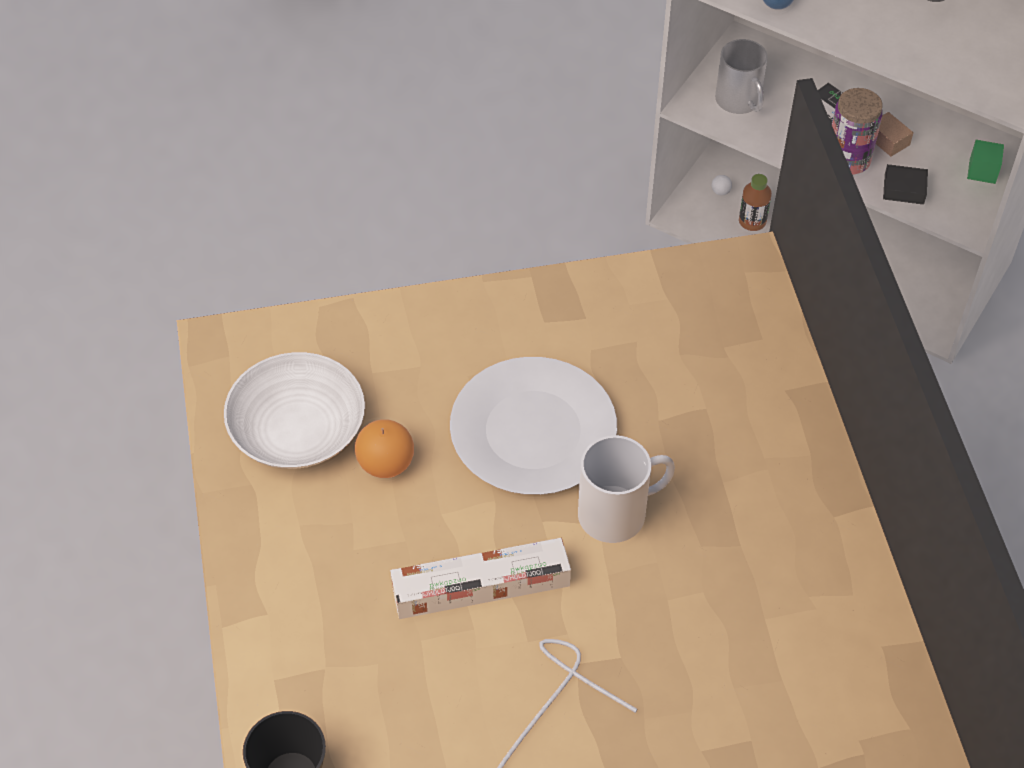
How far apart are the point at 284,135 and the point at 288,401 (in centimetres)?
145.2

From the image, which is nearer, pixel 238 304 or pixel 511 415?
pixel 511 415

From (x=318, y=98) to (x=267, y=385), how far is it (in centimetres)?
152.6

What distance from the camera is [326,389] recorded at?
2.209m

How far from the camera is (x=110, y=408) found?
10.371 ft

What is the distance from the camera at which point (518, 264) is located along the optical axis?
3.358m

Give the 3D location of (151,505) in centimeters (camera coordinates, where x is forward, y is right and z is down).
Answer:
(304.2, -61.9, 20.9)

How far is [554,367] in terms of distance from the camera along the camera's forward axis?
7.312 feet

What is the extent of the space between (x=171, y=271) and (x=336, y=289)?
31.7 cm

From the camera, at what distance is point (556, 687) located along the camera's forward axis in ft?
6.515

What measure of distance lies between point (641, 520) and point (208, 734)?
40.31 inches

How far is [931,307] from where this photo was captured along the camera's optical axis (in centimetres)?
328.8

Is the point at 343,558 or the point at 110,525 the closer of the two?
the point at 343,558

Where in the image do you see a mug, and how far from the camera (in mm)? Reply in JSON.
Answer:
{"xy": [617, 474], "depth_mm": 2116}

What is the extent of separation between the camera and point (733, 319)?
7.520 feet

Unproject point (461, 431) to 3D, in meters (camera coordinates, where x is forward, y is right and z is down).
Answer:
(2.172, -0.062, 0.058)

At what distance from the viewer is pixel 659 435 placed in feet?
7.171

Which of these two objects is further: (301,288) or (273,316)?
(301,288)
